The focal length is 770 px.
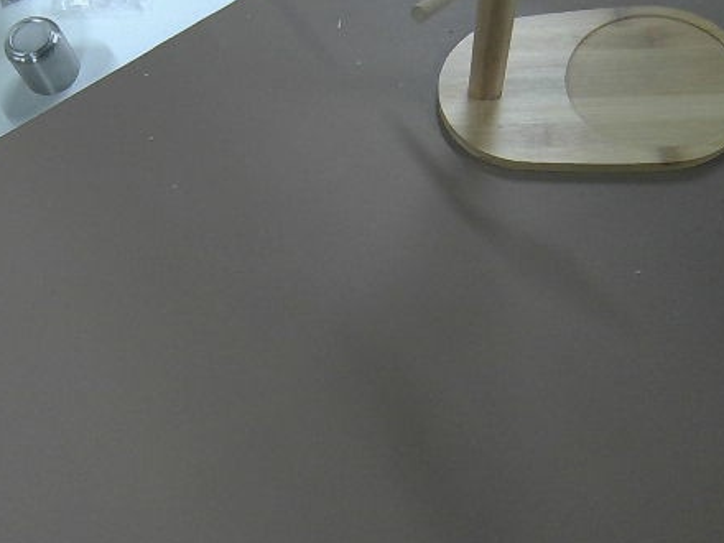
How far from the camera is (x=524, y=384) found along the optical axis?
48.9 centimetres

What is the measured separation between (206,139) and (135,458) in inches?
9.66

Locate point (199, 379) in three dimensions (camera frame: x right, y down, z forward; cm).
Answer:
(-10.8, 7.2, 50.3)

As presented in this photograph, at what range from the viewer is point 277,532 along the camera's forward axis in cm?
46.0

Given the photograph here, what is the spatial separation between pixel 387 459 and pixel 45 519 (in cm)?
22.0

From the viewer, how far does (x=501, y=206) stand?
542 millimetres

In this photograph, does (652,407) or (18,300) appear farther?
(18,300)

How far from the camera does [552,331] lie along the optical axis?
1.649 feet

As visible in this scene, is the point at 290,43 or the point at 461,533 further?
the point at 290,43

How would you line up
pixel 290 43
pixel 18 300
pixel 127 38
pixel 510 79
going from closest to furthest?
pixel 18 300 < pixel 510 79 < pixel 290 43 < pixel 127 38

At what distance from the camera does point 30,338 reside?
52.3 cm

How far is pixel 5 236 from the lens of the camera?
55.9cm

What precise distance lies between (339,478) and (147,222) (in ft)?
0.768

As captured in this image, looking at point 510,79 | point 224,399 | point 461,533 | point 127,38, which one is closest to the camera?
point 461,533

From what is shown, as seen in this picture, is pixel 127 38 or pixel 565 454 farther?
pixel 127 38

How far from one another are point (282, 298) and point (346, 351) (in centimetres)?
5.9

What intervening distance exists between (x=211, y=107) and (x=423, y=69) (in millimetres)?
167

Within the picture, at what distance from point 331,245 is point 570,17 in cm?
25.5

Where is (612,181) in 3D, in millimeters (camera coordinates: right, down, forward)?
(172, -62, 545)

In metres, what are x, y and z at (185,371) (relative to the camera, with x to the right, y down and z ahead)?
(-0.119, 0.067, 0.506)

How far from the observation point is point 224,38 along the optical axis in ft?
2.041

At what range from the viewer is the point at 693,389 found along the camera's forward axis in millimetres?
482

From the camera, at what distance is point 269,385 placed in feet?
1.635
